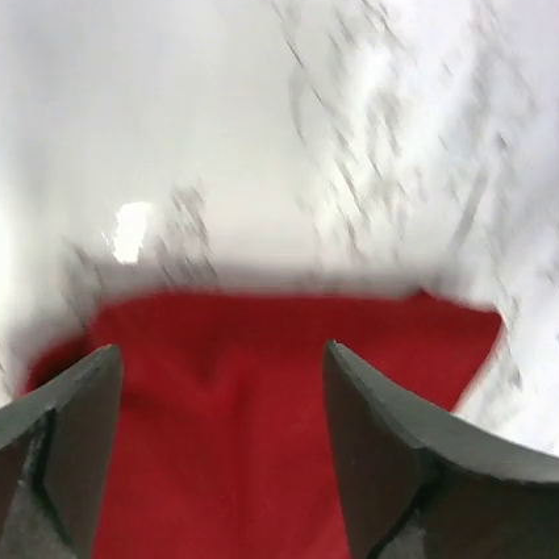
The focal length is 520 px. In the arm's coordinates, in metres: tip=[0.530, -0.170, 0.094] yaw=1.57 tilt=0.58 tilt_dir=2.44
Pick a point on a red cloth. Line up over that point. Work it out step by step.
Red cloth: pixel (221, 508)
Going straight down, the gripper lands at: (150, 263)
Offset right in the picture ~ 0.020 m
Offset up in the picture ~ -0.122 m
Picture right, in the arm's axes = (cos(yaw), sin(yaw)) = (cos(1.57), sin(1.57)) = (0.001, 1.000)
Picture up, in the arm's axes = (-sin(yaw), cos(yaw)) = (-1.000, 0.001)
Move = offset right * picture right + offset up * picture up = 0.020 * (0.001, 1.000) + (-0.122) * (-1.000, 0.001) = (0.122, 0.020) m
New position = tip + move = (0.530, -0.170) + (0.122, 0.020) = (0.652, -0.150) m
Length of the move = sqrt(0.122**2 + 0.020**2) = 0.124 m
Lined up already (within 0.02 m)? 0.124 >= 0.02, so no
